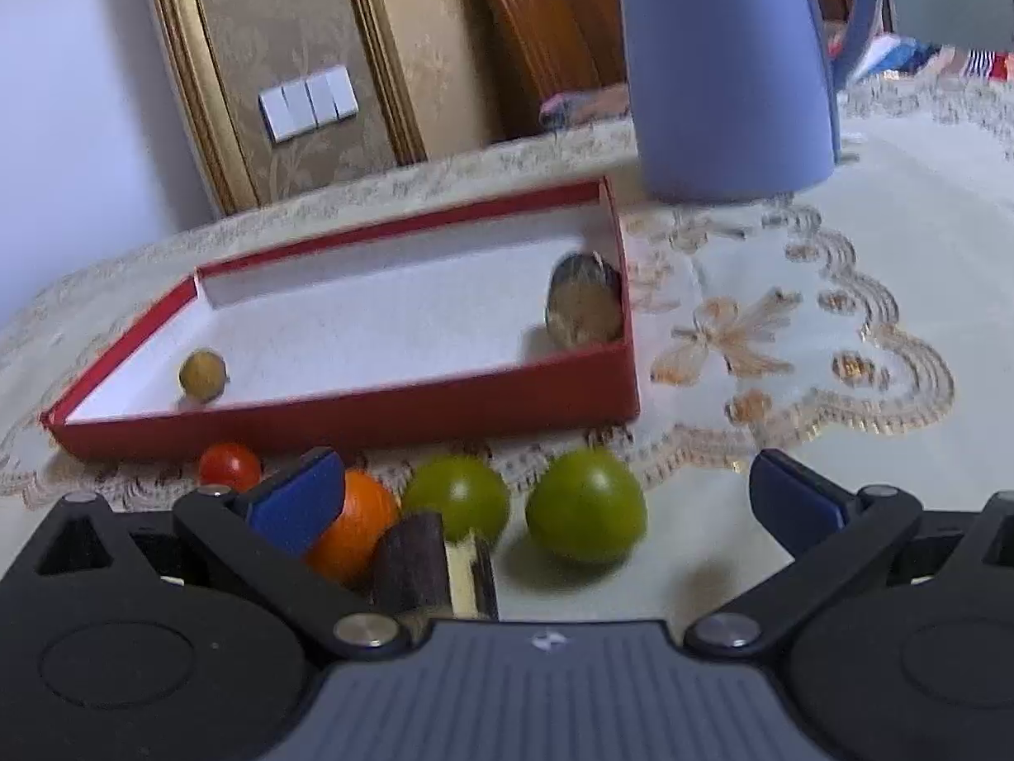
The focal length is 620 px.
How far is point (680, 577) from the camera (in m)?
0.16
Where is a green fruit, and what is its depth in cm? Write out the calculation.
Pixel: (587, 505)
Edge pixels: (552, 556), (625, 463)
Span in pixels = √((625 - 552)² + (556 - 463)²) = 118 px
Actual span ≈ 3.4 cm
Distance from the camera = focal length × actual span / span in pixels = 620 × 3.4 / 118 = 17.9 cm
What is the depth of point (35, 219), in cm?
78.4
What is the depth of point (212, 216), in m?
1.03
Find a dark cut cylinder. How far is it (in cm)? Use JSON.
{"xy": [433, 565], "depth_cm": 14.7}
